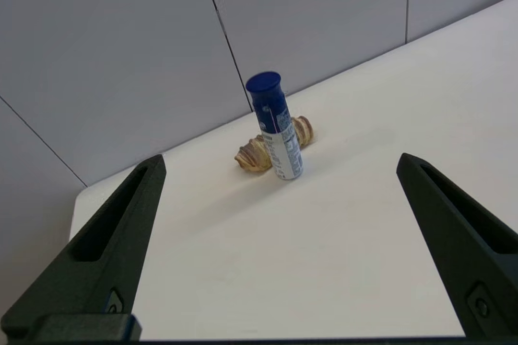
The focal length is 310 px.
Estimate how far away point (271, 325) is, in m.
0.358
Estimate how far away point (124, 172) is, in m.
0.664
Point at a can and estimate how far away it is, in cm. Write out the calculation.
Position in the image: (263, 86)
Endpoints: (261, 131), (291, 121)
Span in pixels = √((291 - 261)² + (131 - 121)²) = 32 px
Actual span ≈ 4.5 cm
Distance from the camera = focal length · actual span / span in pixels = 310 · 4.5 / 32 = 43.6 cm
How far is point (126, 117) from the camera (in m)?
0.605
